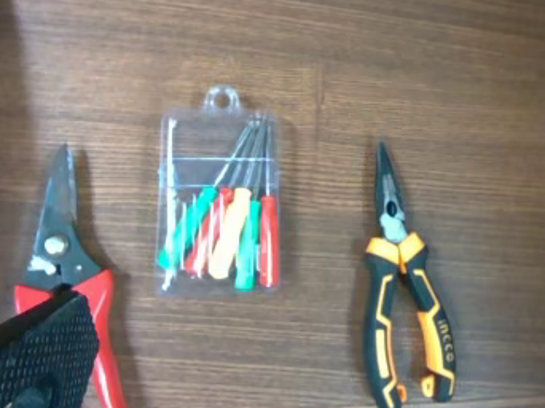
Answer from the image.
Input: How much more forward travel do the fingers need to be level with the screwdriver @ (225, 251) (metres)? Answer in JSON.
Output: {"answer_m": 0.176}
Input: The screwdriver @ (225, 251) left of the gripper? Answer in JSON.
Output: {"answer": true}
